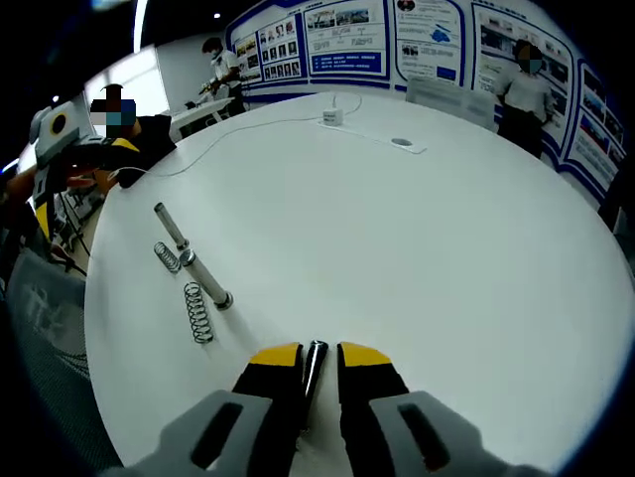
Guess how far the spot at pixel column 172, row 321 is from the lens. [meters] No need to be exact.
Estimated at 0.14 meters.
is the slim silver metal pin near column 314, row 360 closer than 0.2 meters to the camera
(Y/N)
Y
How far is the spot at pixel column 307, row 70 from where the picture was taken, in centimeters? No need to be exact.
The depth is 211 centimeters.
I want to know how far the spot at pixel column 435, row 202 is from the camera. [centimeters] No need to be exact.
Looks like 22 centimeters.
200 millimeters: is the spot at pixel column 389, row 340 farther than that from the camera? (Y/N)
N
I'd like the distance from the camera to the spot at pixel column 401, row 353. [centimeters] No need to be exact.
It's 12 centimeters away.
